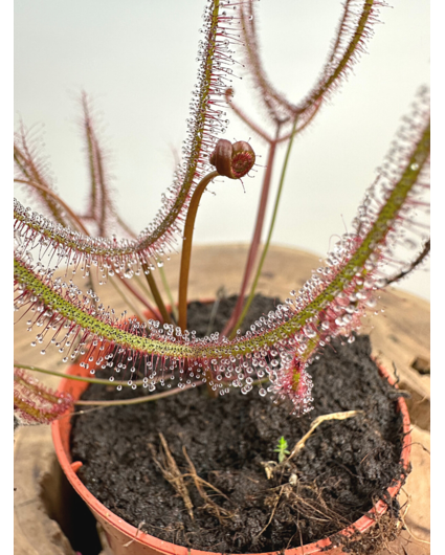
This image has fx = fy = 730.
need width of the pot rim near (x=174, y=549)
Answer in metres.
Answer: Around 0.081 m, I'd say.
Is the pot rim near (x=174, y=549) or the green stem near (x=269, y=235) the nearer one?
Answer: The pot rim is closer.
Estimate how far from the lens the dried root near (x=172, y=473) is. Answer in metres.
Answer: Depth: 0.188 m.
